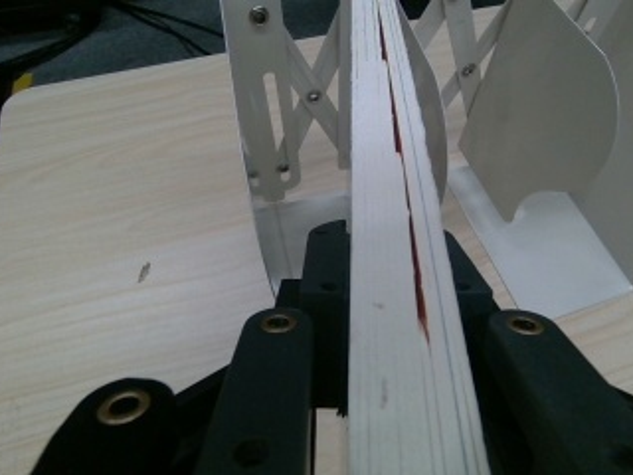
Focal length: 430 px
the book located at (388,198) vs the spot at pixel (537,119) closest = the book located at (388,198)
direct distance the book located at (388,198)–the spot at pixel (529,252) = 253 mm
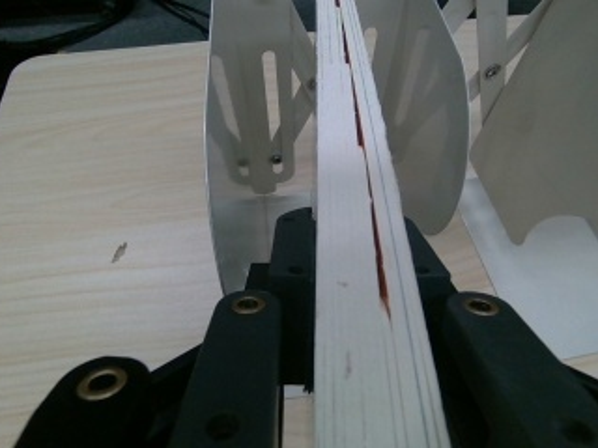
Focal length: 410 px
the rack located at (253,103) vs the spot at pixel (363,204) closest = the spot at pixel (363,204)
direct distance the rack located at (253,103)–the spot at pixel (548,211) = 169 mm
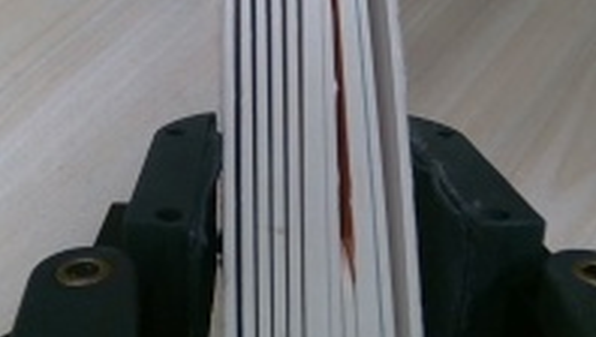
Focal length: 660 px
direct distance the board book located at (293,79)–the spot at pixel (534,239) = 36 mm
